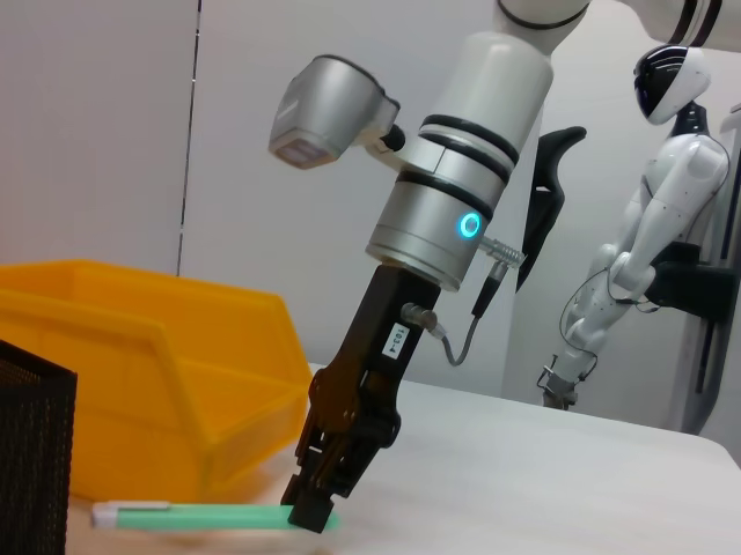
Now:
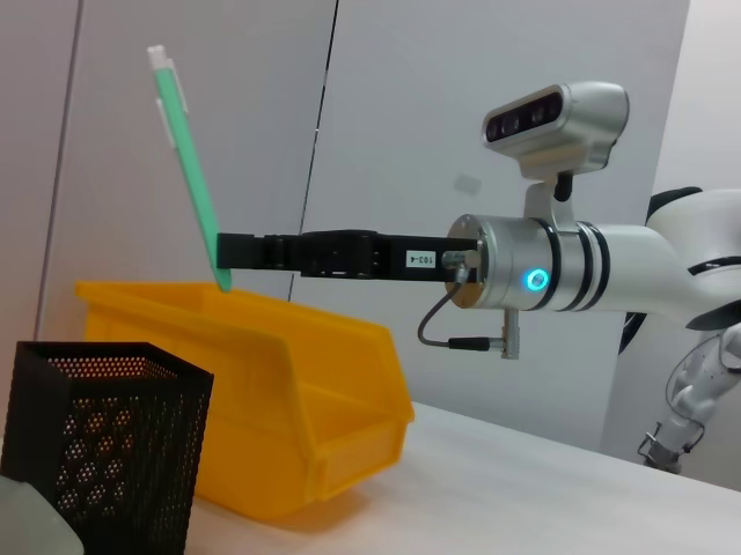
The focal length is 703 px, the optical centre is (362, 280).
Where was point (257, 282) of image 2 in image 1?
[140, 253]
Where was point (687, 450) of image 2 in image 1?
[582, 378]
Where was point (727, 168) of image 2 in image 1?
[608, 106]
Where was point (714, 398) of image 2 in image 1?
[605, 328]
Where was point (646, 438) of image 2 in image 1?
[544, 371]
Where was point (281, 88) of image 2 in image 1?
[148, 38]
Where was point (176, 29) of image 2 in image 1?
out of view
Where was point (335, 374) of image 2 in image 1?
[228, 349]
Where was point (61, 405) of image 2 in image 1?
out of view
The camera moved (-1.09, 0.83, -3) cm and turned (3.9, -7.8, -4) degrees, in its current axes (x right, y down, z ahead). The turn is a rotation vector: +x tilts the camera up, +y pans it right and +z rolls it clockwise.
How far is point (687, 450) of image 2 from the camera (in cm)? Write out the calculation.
Same point in image 1: (582, 378)
Lens distortion: small
Corrected for the turn = (582, 378) rotated by (-3.9, 7.8, 4) degrees = (686, 454)
Disparity in y = 454 − 450 = 4 px, too small to triangulate
Depth ≈ 184.8 cm
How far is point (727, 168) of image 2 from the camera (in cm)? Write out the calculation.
Same point in image 1: (608, 106)
Lens distortion: small
Corrected for the turn = (608, 106) rotated by (-3.9, 7.8, 4) degrees = (728, 169)
Disparity in x = 728 − 727 = 1 px, too small to triangulate
Depth ≈ 223.4 cm
